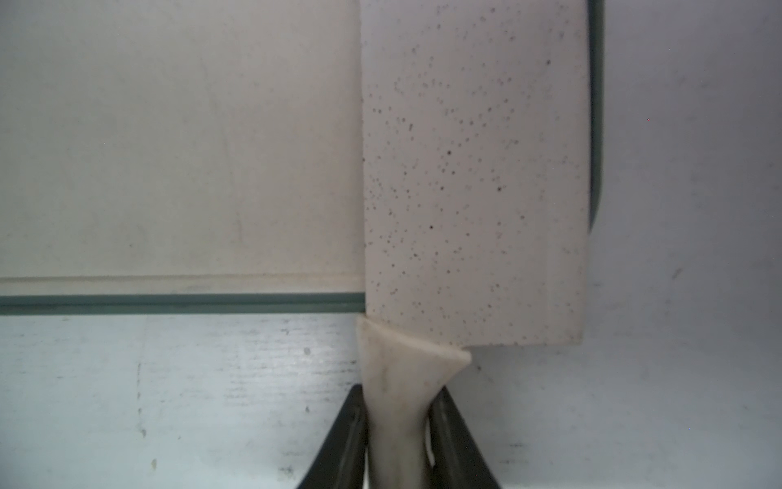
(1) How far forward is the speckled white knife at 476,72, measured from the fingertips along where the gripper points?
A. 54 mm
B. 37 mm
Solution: B
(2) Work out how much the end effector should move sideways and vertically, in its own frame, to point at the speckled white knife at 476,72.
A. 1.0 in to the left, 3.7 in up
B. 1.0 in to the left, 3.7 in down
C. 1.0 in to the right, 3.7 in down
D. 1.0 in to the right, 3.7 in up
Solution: D
